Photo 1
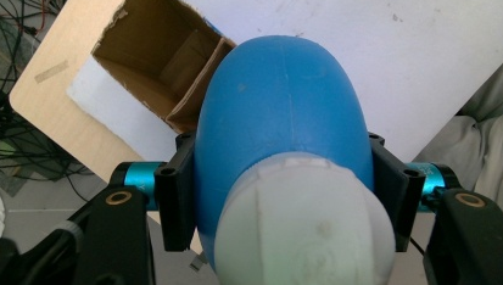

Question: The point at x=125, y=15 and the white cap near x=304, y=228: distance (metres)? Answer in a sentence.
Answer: The actual distance between the point at x=125, y=15 and the white cap near x=304, y=228 is close to 0.293 m.

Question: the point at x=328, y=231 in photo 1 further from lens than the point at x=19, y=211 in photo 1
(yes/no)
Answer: no

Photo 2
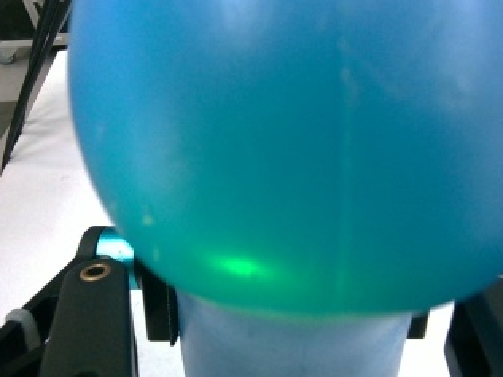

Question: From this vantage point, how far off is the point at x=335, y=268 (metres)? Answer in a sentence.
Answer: The distance from the camera to the point at x=335, y=268 is 0.061 m.

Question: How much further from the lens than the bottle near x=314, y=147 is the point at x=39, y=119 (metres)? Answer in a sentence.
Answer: The front-to-back separation from the bottle near x=314, y=147 back to the point at x=39, y=119 is 0.317 m.

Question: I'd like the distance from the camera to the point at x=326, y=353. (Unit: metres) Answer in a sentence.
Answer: Seen from the camera, the point at x=326, y=353 lies at a depth of 0.070 m.

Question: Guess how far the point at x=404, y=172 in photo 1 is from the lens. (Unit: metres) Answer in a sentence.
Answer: The distance from the camera to the point at x=404, y=172 in photo 1 is 0.081 m.

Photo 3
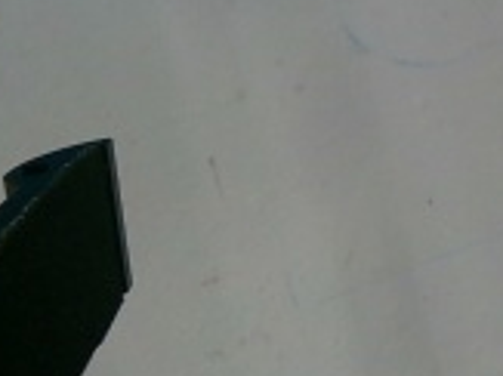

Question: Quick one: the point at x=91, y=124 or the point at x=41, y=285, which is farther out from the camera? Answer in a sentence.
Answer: Between the point at x=41, y=285 and the point at x=91, y=124, the more distant from the lens is the point at x=91, y=124.

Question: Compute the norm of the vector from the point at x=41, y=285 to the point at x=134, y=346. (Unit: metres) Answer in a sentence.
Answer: The vector from the point at x=41, y=285 to the point at x=134, y=346 has a length of 0.190 m.

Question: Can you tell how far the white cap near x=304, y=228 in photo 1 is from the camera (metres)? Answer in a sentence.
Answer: Along the camera's viewing axis, the white cap near x=304, y=228 in photo 1 is 0.052 m out.

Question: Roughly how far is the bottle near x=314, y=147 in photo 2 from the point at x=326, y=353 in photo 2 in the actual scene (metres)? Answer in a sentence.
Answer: Measured in 3D, the distance from the bottle near x=314, y=147 in photo 2 to the point at x=326, y=353 in photo 2 is 0.042 m.

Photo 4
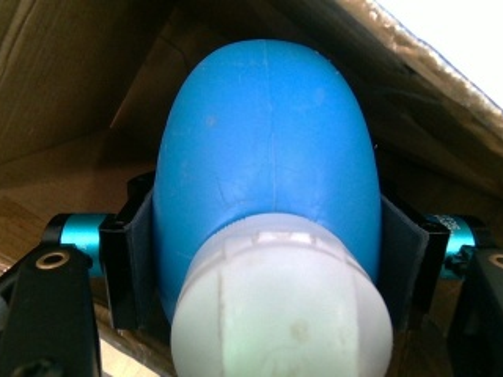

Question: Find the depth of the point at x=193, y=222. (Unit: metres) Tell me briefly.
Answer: The depth of the point at x=193, y=222 is 0.082 m.

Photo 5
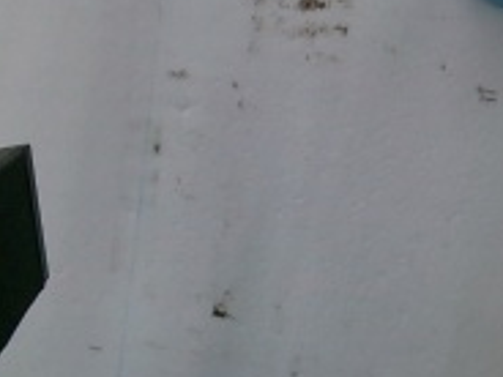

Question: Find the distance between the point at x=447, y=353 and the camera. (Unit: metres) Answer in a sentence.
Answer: Relative to the camera, the point at x=447, y=353 sits at a depth of 0.260 m.

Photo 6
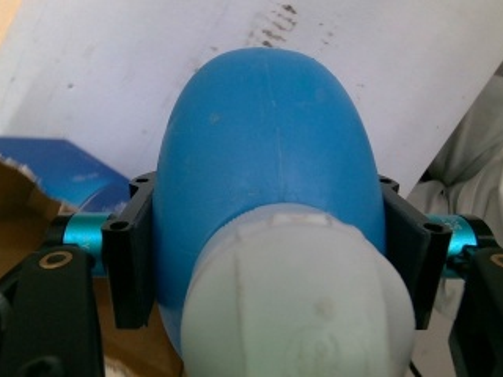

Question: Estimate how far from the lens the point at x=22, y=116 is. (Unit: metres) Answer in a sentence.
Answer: From where the picture was taken, the point at x=22, y=116 is about 0.389 m away.

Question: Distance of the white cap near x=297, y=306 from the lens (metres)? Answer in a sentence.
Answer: The photo places the white cap near x=297, y=306 at a depth of 0.052 m.

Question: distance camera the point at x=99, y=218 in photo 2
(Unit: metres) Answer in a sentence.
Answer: The point at x=99, y=218 in photo 2 appears at a camera distance of 0.277 m.

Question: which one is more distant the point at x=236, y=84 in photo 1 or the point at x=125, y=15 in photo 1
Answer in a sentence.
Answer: In terms of distance to the camera, between the point at x=236, y=84 in photo 1 and the point at x=125, y=15 in photo 1 the larger belongs to the point at x=125, y=15 in photo 1.

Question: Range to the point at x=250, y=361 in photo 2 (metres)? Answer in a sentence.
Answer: The photo places the point at x=250, y=361 in photo 2 at a depth of 0.073 m.

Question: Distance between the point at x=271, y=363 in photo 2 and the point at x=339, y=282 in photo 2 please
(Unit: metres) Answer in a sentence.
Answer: The distance of the point at x=271, y=363 in photo 2 from the point at x=339, y=282 in photo 2 is about 0.025 m.

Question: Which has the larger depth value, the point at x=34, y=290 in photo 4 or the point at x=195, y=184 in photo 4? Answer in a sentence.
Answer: Of the point at x=34, y=290 in photo 4 and the point at x=195, y=184 in photo 4, the camera is farther from the point at x=195, y=184 in photo 4.

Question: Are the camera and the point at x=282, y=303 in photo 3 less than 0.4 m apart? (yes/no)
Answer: yes

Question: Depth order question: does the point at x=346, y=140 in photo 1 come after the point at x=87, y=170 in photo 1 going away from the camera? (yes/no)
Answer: no

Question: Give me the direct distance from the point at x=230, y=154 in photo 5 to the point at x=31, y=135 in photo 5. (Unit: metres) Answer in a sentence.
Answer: A straight line from the point at x=230, y=154 in photo 5 to the point at x=31, y=135 in photo 5 would be 0.084 m long.

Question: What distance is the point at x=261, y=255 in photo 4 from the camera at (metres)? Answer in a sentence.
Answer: From where the picture was taken, the point at x=261, y=255 in photo 4 is about 0.061 m away.

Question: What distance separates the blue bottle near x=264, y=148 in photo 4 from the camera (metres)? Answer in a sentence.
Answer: The z-distance from the camera to the blue bottle near x=264, y=148 in photo 4 is 0.082 m.

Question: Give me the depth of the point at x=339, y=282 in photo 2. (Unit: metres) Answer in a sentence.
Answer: In camera coordinates, the point at x=339, y=282 in photo 2 has a depth of 0.062 m.

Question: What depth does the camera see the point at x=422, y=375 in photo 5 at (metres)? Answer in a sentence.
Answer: Along the camera's viewing axis, the point at x=422, y=375 in photo 5 is 0.263 m out.

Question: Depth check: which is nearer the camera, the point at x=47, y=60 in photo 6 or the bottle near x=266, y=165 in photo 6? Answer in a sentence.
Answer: Of the point at x=47, y=60 in photo 6 and the bottle near x=266, y=165 in photo 6, the one in front from the camera's view is the bottle near x=266, y=165 in photo 6.

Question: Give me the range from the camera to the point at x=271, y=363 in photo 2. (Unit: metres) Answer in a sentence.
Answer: In camera coordinates, the point at x=271, y=363 in photo 2 has a depth of 0.072 m.

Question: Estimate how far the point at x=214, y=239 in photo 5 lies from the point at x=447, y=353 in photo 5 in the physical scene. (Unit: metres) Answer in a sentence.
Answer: Measured in 3D, the distance from the point at x=447, y=353 in photo 5 to the point at x=214, y=239 in photo 5 is 0.113 m.

